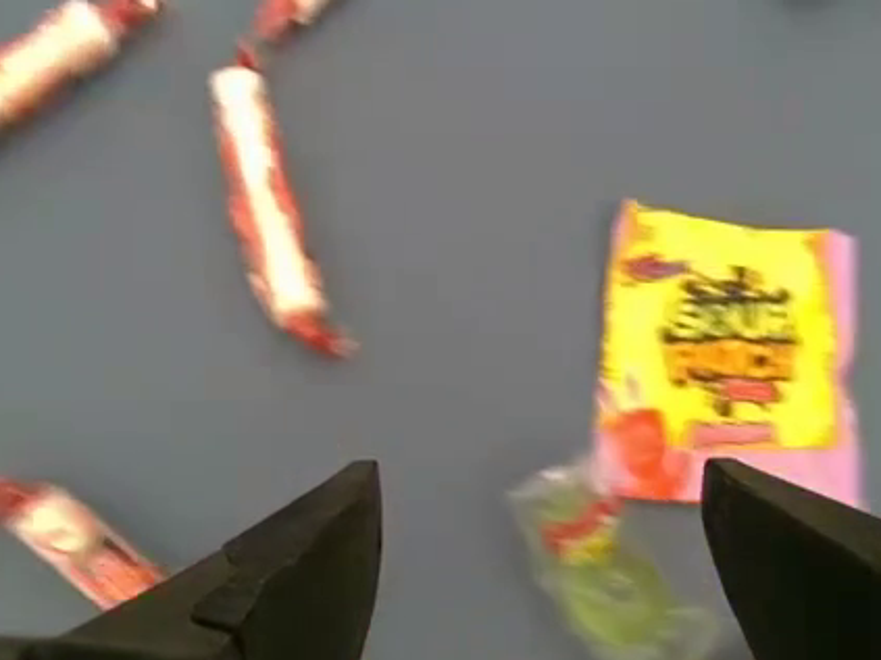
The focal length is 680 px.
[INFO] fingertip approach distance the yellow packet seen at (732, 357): 3 inches.
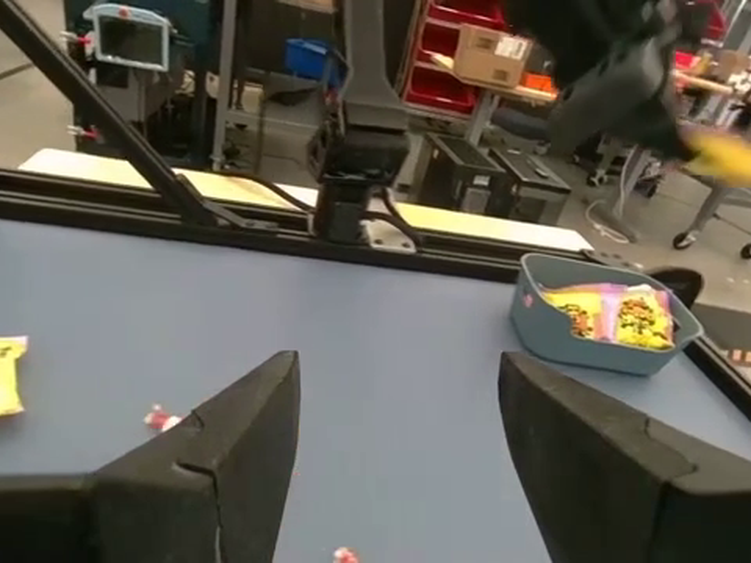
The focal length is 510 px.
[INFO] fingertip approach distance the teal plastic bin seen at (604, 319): 12 inches.
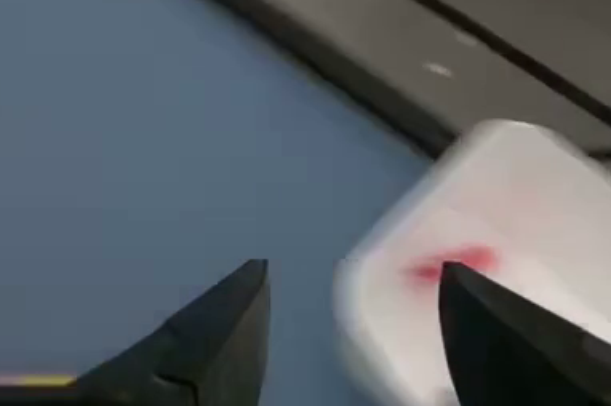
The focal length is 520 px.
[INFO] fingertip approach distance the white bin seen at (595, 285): 6 inches.
